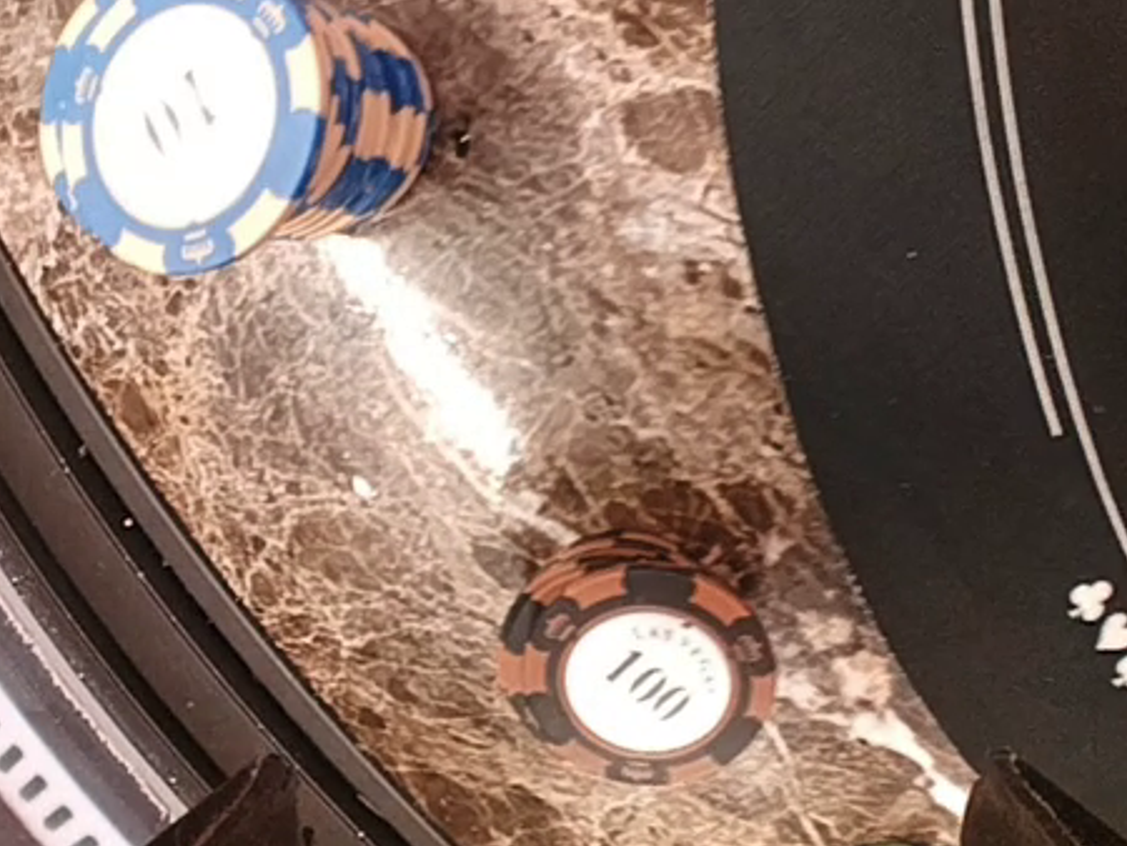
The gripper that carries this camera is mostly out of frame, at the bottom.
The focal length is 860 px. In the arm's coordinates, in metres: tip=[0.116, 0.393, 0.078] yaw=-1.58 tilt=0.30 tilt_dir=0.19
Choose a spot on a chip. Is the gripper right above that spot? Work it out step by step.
Chip: pixel (186, 91)
Where the gripper would land: (650, 688)
Error right in the picture ≈ -0.055 m
Error up in the picture ≈ 0.087 m
Picture right, in the arm's axes = (cos(yaw), sin(yaw)) = (cos(-1.58), sin(-1.58)) = (-0.009, -1.000)
Picture up, in the arm's axes = (-sin(yaw), cos(yaw)) = (1.000, -0.009)
Move = error right × picture right + error up × picture up = -0.055 × (-0.009, -1.000) + 0.087 × (1.000, -0.009) = (0.087, 0.054) m
Target = tip + move = (0.116, 0.393) + (0.087, 0.054) = (0.203, 0.447) m
Distance to move = √(0.087² + 0.054²) = 0.102 m
Lined up (within 0.02 m)? 0.102 ≥ 0.02, so no
